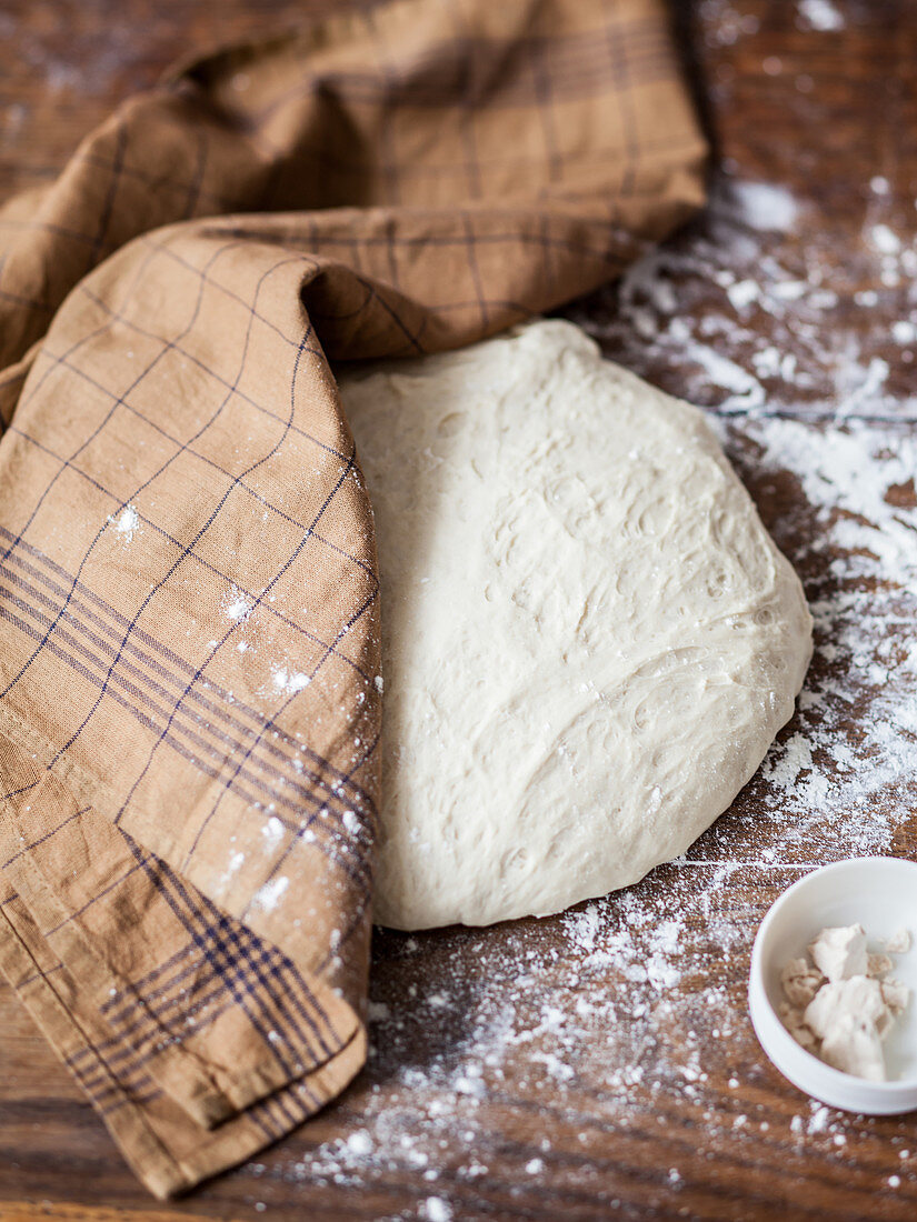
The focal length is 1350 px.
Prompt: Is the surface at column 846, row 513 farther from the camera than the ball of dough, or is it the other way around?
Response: The surface at column 846, row 513

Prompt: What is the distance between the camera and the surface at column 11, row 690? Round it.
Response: Around 44 cm

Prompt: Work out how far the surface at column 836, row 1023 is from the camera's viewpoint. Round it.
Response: Around 39 cm

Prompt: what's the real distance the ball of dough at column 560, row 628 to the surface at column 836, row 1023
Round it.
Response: Around 14 cm

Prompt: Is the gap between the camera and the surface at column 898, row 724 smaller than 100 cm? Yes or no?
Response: Yes

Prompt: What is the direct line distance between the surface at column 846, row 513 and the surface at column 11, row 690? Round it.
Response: Around 31 cm

